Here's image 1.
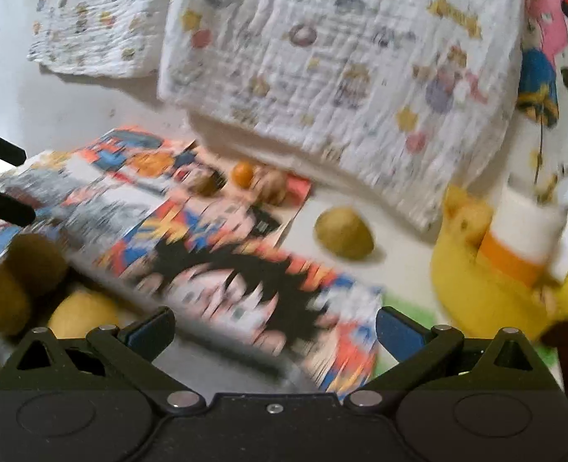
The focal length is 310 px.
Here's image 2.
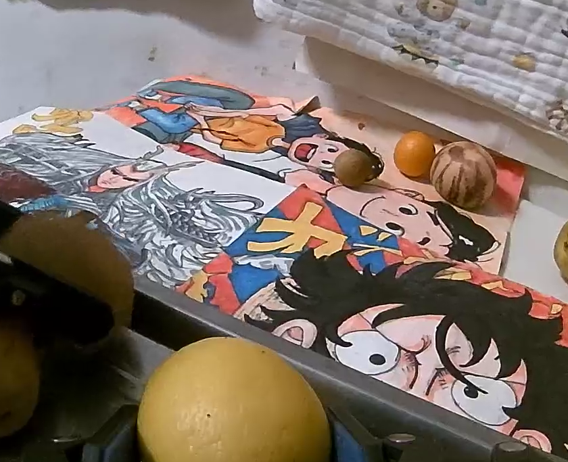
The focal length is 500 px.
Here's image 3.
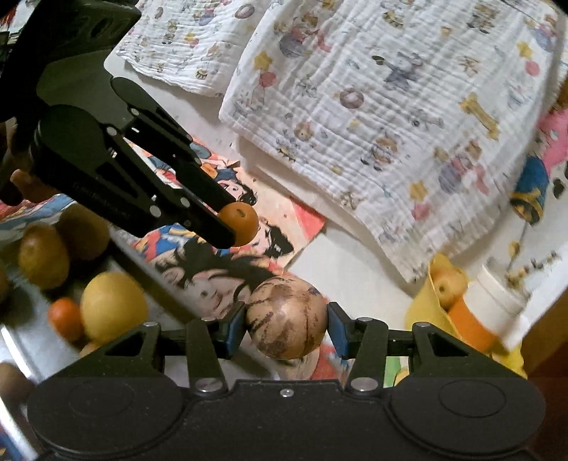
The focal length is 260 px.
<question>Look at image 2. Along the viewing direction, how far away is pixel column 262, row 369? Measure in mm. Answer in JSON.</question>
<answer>{"estimate_mm": 121}</answer>
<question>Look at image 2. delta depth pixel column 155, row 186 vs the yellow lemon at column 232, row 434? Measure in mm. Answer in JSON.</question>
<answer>{"estimate_mm": 217}</answer>
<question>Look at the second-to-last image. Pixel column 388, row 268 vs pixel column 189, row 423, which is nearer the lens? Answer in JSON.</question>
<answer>{"estimate": "pixel column 189, row 423"}</answer>
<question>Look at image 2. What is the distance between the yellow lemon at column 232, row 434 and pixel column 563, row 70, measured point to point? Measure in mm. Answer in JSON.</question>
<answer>{"estimate_mm": 352}</answer>
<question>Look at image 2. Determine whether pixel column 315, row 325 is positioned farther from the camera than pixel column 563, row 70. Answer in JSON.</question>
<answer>{"estimate": false}</answer>
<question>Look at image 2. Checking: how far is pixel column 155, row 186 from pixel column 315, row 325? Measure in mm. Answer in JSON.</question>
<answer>{"estimate_mm": 153}</answer>
